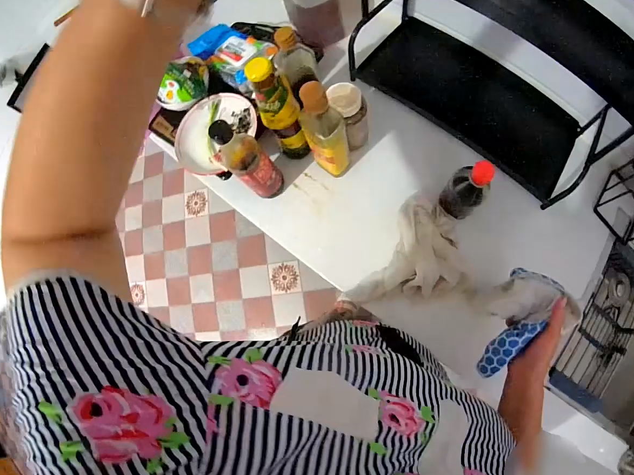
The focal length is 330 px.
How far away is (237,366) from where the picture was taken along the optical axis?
0.644 ft

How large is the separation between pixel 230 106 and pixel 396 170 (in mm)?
359

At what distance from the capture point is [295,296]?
145.7 centimetres

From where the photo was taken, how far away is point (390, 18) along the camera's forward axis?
0.65 m

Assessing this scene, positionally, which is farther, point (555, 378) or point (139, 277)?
point (139, 277)

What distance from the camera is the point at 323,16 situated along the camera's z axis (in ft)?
1.99

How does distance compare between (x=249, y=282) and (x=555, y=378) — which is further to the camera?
(x=249, y=282)

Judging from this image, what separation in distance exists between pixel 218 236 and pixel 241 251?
0.15 meters

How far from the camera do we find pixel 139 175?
5.671ft

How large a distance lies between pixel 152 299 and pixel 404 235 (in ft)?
4.82

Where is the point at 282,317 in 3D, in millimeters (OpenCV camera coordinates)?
(-154, 355, 1440)

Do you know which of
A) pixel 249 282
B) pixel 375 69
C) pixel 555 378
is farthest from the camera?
pixel 249 282

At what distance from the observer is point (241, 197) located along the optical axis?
67.7 centimetres

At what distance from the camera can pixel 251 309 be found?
1.49 m

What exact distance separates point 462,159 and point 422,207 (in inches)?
5.26

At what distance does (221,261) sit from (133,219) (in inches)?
25.32

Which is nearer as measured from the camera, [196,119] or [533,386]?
[533,386]

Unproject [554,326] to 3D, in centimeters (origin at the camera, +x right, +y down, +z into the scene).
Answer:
(30.9, 12.1, 34.4)

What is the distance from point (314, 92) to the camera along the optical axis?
41.2 centimetres

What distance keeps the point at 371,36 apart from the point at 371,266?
1.745ft

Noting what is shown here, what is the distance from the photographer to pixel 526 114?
0.58 m

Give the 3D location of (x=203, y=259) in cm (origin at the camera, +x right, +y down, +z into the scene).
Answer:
(-55.2, 10.9, 155.7)

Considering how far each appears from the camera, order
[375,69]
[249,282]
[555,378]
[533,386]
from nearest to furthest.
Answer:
[533,386] → [555,378] → [375,69] → [249,282]
